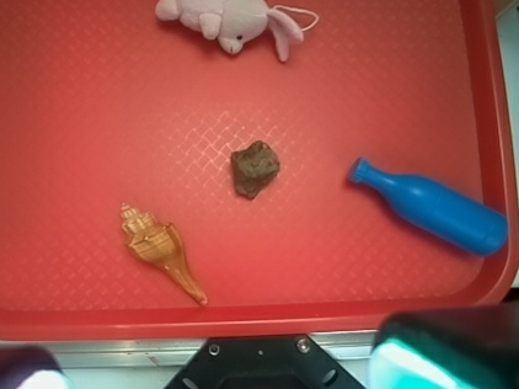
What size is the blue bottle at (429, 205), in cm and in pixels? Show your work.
Physical span ≈ 12.0 cm
Endpoints: (354, 168), (504, 242)
Span in the image = √((504 - 354)² + (242 - 168)²) = 167 px
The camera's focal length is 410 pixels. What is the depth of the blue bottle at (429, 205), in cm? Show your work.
Depth = focal length · physical span / span in the image = 410 · 12.0 / 167 = 29.5 cm
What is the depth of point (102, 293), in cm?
28.5
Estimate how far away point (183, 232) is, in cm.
28.9
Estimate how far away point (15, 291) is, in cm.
28.1
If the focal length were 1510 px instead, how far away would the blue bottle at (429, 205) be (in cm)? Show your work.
Depth = focal length · physical span / span in the image = 1510 · 12.0 / 167 = 108.5 cm
